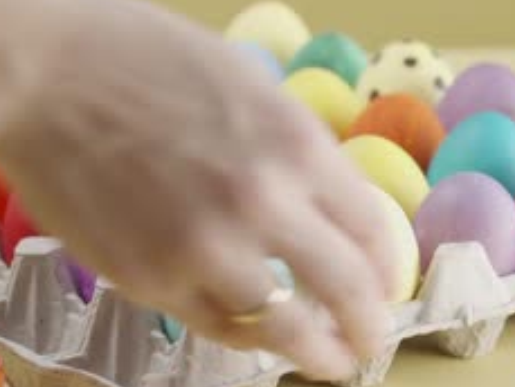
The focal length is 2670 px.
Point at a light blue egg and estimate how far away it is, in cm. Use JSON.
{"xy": [181, 329], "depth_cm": 96.2}
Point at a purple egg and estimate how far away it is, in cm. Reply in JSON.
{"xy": [473, 221], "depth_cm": 102.6}
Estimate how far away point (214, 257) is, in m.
0.717
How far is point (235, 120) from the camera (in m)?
0.715
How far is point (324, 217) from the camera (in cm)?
73.7
